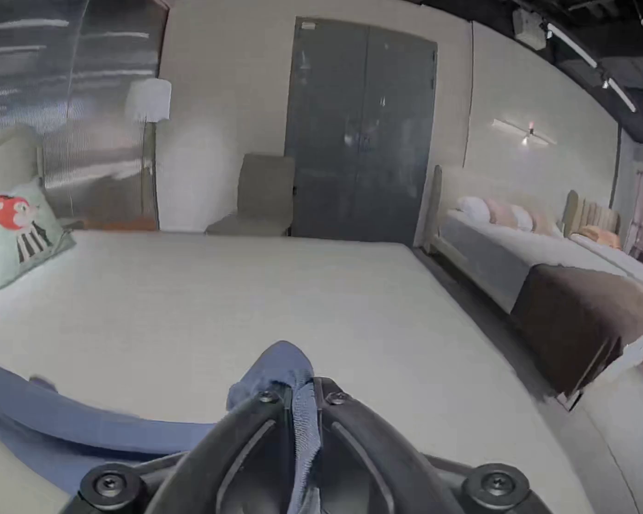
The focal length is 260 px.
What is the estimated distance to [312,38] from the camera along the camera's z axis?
6.416ft

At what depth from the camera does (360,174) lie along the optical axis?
8.235 ft

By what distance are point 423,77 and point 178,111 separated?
2455 millimetres

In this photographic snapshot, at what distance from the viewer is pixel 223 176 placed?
236.3 cm

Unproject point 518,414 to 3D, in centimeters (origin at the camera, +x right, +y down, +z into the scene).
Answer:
(35.3, 27.1, 32.1)

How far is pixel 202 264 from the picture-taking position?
0.76 meters

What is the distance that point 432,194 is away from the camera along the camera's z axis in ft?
8.38

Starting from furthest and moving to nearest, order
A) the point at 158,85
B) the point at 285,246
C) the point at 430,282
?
1. the point at 158,85
2. the point at 285,246
3. the point at 430,282

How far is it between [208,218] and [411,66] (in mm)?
2596

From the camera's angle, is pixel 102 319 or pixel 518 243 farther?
pixel 518 243

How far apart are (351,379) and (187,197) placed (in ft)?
8.38

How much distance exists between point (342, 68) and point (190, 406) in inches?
107.39

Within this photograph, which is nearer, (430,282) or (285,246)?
(430,282)

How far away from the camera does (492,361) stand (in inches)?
17.91

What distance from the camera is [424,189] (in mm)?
2597

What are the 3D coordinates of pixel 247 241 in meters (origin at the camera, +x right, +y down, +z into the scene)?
(-0.286, -0.061, 0.983)

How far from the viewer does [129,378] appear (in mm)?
326

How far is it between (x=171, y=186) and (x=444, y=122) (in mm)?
2870

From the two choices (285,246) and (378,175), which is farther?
(378,175)

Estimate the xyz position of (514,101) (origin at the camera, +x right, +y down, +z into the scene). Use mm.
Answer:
(2277, -1831, 2179)

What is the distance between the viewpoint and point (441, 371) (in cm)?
43.3

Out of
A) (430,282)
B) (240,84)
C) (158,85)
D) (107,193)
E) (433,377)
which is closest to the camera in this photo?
(433,377)

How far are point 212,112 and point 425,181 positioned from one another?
2.25 meters
